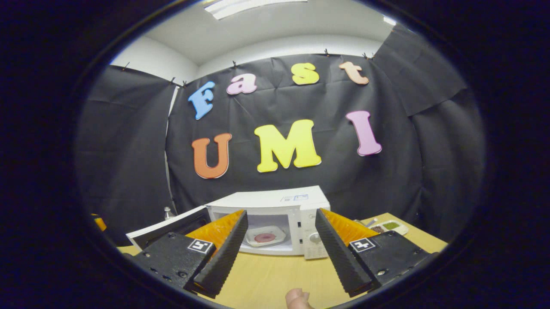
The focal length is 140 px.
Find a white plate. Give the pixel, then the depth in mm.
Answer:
[262,237], 457 mm

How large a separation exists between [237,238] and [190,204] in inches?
37.48

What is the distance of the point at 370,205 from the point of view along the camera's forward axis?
0.621m

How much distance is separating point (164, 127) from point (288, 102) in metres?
1.034

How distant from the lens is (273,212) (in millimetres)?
364

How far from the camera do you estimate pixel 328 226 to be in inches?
4.05

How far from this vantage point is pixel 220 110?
2.784 feet

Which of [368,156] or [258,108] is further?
[258,108]

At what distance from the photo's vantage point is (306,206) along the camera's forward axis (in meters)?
0.347

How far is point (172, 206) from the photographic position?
0.793 m

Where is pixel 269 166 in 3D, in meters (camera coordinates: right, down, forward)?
(-0.038, 0.056, 0.759)

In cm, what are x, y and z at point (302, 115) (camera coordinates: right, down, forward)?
(15.6, -28.1, 77.4)

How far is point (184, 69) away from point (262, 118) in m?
1.890

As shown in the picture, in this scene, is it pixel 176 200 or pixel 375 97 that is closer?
pixel 375 97

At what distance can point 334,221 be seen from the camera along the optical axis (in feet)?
0.371

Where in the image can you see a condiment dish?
[389,225]

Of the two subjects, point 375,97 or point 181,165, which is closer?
point 375,97

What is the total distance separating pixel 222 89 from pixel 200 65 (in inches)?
59.10

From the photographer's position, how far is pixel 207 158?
2.653 feet
